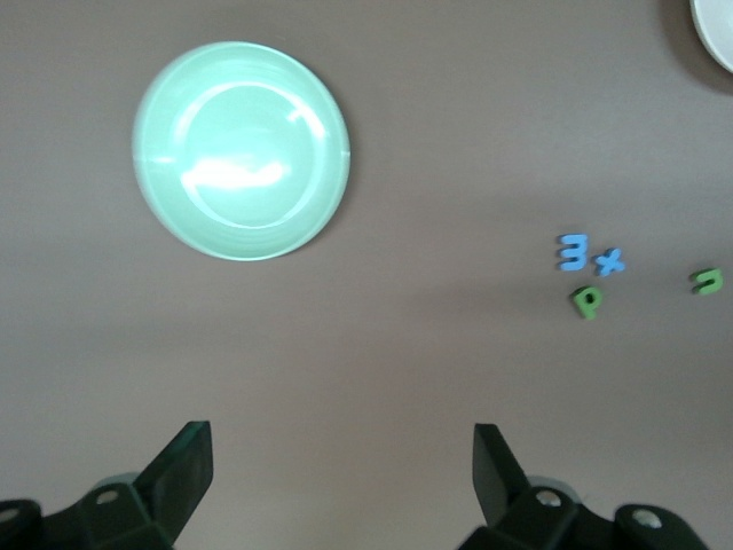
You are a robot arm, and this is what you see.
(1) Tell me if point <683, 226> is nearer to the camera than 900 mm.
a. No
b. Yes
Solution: b.
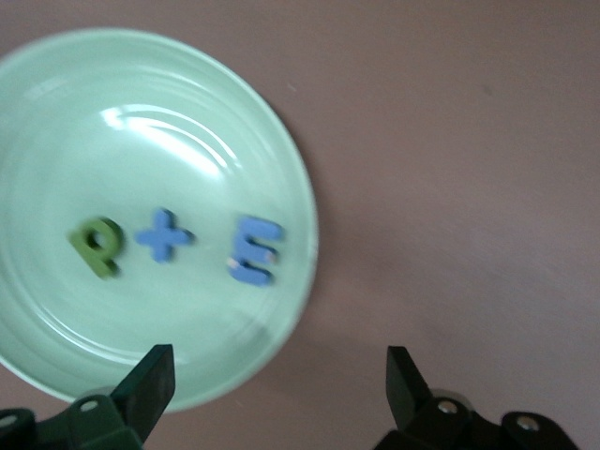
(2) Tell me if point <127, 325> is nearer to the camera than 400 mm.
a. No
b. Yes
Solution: b.
